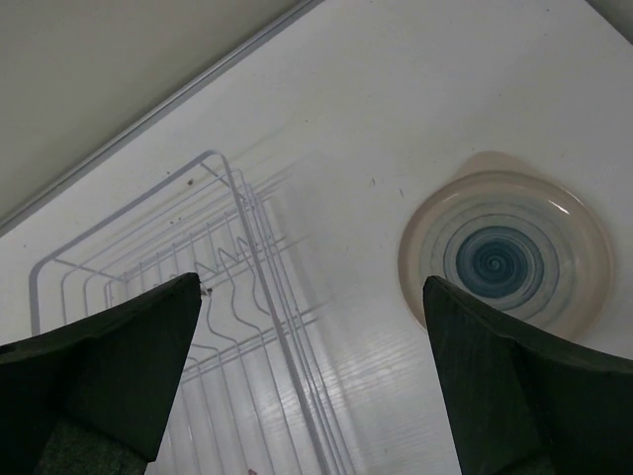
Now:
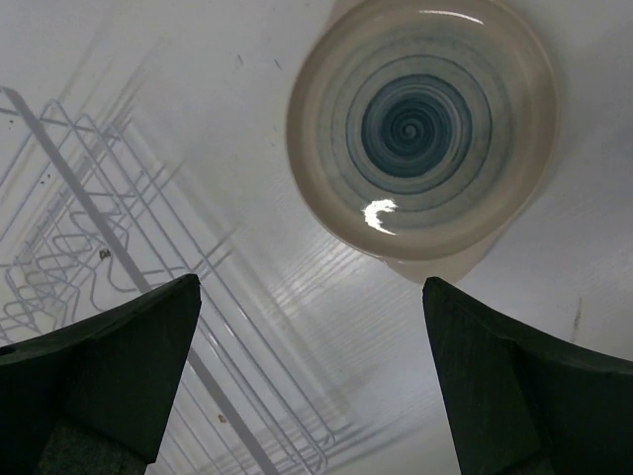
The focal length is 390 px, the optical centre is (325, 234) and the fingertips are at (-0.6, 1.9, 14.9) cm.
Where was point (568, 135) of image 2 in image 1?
[617, 299]
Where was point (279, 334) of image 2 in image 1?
[337, 403]
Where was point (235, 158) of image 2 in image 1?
[346, 248]
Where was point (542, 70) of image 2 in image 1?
[602, 250]
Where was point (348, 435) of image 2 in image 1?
out of view
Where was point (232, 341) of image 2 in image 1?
[291, 398]
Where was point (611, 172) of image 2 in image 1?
out of view
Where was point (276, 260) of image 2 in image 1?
[355, 337]
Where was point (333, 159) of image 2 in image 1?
[430, 269]
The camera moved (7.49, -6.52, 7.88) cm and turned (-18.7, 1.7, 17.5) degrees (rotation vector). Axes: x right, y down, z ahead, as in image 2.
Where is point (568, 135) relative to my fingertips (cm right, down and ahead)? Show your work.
In image 1: (617, 299)
Lens distortion: small
With the camera's turn undone = (617, 299) rotated by (18.7, -1.7, -17.5) degrees = (596, 81)
Shift in y = 81 - 135 = -54 px
Pixels from centre = 81 - 234 = -153 px
Depth = (focal length × move down - pixels from centre × move ahead) / shift = (390 × (-6.52) - (-153) × 7.88) / (-54) = (-2542.8 - (-1205.64)) / (-54) = -1337.16 / (-54) = 24.8 cm
Right of the camera ≈ 15.7 cm
Down from the camera ≈ -6.5 cm
From the fingertips = (right, down, depth) - fingertips = (15.7, -6.5, 24.8) - (-0.6, 1.9, 14.9) = (16.3, -8.4, 9.9) cm
Between the fingers? no
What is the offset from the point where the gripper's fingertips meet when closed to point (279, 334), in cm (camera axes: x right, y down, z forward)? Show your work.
In image 1: (337, 403)
Lens distortion: small
With the camera's turn undone = (337, 403) rotated by (18.7, -1.7, -17.5) degrees = (353, 259)
Shift in y = 259 - 334 = -75 px
Pixels from centre = 259 - 234 = 25 px
Depth = (focal length × move down - pixels from centre × move ahead) / shift = (390 × (-6.52) - 25 × 7.88) / (-75) = (-2542.8 - 197) / (-75) = -2739.8 / (-75) = 36.5 cm
Right of the camera = (x - centre x) × depth / focal length = (279 - 325) × 36.5 / 390 = -4.3 cm
Down from the camera = (y - centre y) × depth / focal length = (334 - 234) × 36.5 / 390 = 9.4 cm
From the fingertips = (right, down, depth) - fingertips = (-4.3, 9.4, 36.5) - (-0.6, 1.9, 14.9) = (-3.7, 7.5, 21.6) cm
Between the fingers? no
